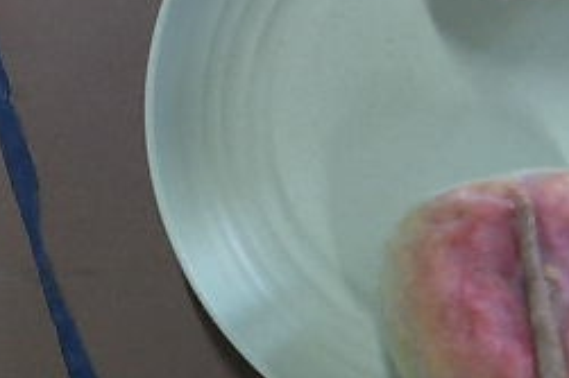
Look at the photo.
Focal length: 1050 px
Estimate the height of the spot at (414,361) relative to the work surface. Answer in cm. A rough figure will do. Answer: 7 cm
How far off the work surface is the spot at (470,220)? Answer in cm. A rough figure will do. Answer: 7 cm
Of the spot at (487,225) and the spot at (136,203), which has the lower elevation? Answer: The spot at (136,203)
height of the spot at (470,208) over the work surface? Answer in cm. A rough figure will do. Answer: 7 cm
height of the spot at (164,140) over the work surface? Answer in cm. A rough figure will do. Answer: 2 cm
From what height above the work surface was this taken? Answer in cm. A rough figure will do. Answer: 36 cm
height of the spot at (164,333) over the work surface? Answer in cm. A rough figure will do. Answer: 0 cm
